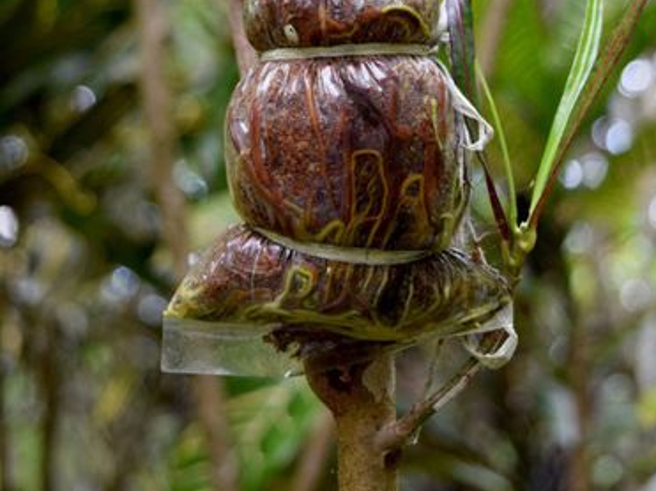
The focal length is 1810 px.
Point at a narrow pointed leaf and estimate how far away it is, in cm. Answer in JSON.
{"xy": [465, 46], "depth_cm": 65.0}
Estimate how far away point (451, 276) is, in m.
0.635
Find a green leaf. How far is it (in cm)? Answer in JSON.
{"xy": [579, 57], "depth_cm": 66.6}
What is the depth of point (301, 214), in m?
0.616
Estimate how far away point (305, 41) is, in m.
0.627
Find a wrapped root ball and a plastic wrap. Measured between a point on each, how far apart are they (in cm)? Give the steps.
Wrapped root ball: pixel (336, 292), depth ≈ 61.6 cm
Plastic wrap: pixel (338, 172), depth ≈ 61.2 cm
Offset in the image plane ≈ 4.1 cm
Depth offset = 61.6 − 61.2 = 0.4 cm
Straight-line distance = √(offset in the image plane² + depth offset²) = √(4.1² + 0.4²) = 4.1 cm
